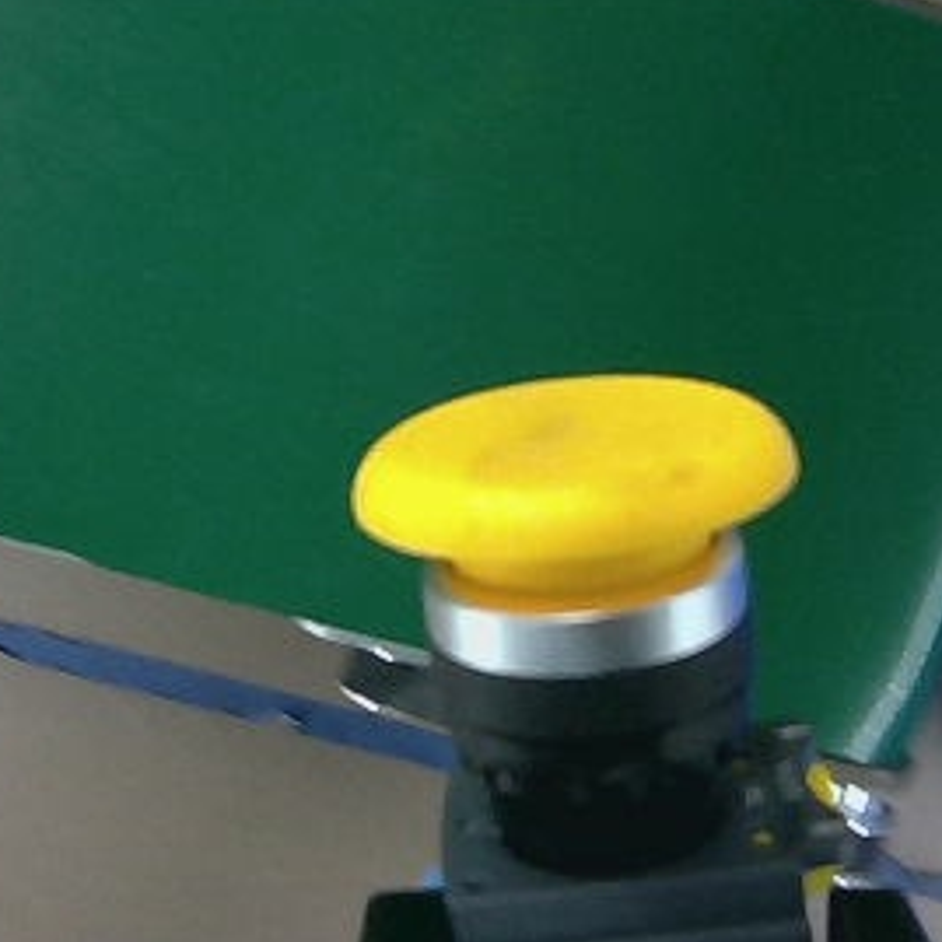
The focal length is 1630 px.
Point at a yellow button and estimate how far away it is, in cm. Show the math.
Pixel: (572, 488)
Endpoints: (354, 507), (791, 478)
Size in pixels = √((791 - 354)² + (507 - 478)²) = 438 px
Real size ≈ 4.1 cm
Depth = focal length · real size / size in pixels = 1630 · 4.1 / 438 = 15.3 cm
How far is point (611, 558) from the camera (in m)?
0.143
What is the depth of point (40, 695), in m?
0.405
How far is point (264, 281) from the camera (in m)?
0.316
